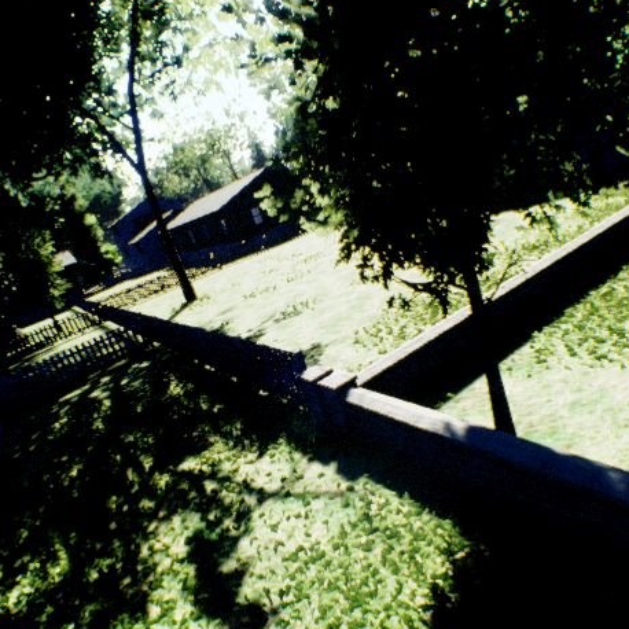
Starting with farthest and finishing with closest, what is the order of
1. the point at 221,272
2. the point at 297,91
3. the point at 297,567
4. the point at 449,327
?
the point at 221,272, the point at 449,327, the point at 297,91, the point at 297,567

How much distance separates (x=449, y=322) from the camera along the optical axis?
803 centimetres

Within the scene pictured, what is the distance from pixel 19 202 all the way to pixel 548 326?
2474 inches

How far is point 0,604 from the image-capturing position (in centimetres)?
548

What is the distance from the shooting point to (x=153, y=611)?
470cm

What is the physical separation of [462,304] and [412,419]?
6075 millimetres

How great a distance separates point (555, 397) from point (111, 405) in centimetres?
1059

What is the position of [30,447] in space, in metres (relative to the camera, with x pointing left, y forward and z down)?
(7.37, 10.73, 3.45)

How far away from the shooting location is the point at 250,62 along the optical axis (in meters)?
4.70

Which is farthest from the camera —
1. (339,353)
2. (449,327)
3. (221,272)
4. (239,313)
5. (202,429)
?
(221,272)

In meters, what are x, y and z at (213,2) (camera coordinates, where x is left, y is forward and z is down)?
(1.00, 4.41, -3.04)

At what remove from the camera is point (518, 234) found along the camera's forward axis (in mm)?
15872

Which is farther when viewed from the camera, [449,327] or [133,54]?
[133,54]

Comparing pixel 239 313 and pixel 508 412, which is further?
pixel 239 313

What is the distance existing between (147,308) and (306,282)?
13.4m

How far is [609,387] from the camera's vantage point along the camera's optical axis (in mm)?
6276

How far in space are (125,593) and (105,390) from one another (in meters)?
9.49

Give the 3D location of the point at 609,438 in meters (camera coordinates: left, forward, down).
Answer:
(-3.44, 5.36, 1.48)

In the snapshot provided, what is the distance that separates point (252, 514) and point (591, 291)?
7.91m

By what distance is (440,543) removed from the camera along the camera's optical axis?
4.52 meters

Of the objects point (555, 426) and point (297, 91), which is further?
point (555, 426)

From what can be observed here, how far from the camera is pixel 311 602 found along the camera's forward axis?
4291mm

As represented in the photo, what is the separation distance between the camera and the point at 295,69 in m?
4.23
